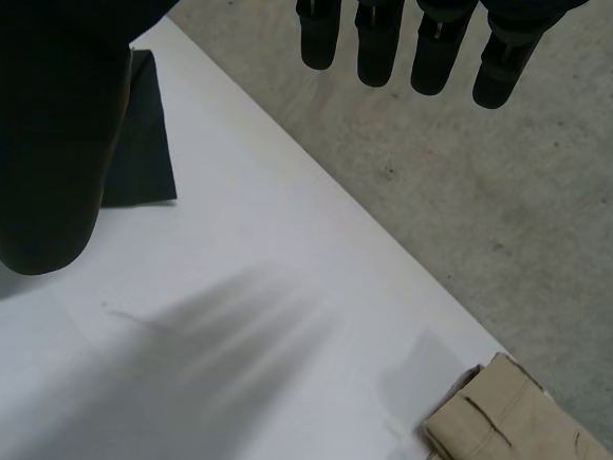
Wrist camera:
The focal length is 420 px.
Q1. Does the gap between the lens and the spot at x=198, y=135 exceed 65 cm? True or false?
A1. false

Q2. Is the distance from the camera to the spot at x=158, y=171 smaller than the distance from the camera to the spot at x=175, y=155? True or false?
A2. true

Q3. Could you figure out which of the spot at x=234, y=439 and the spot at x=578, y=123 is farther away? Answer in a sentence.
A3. Out of the spot at x=234, y=439 and the spot at x=578, y=123, the one further from the camera is the spot at x=578, y=123.

